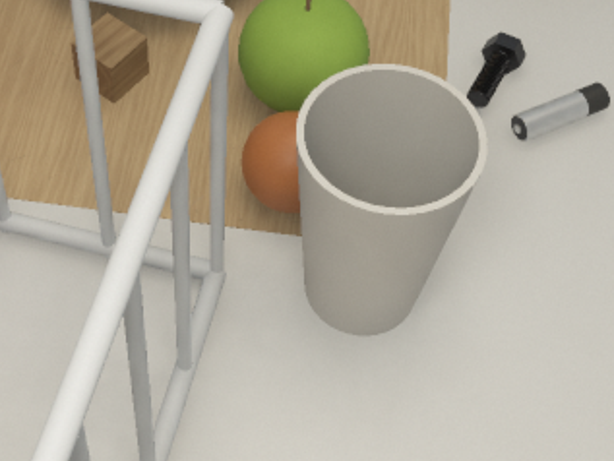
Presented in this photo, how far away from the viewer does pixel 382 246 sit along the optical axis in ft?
1.50

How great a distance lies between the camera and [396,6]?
646 millimetres

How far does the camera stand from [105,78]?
583mm

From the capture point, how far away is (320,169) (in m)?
0.50

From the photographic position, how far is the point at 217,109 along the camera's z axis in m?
0.44

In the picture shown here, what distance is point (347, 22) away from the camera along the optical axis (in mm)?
563

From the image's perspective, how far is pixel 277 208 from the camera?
1.792 ft

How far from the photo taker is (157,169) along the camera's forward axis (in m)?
0.35

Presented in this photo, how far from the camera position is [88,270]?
542mm
